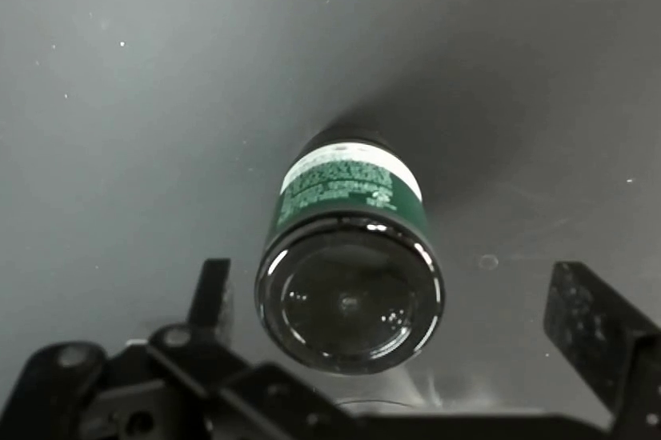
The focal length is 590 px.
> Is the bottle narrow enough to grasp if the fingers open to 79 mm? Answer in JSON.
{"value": true}
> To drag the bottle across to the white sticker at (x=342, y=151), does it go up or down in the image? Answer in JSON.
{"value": "up"}
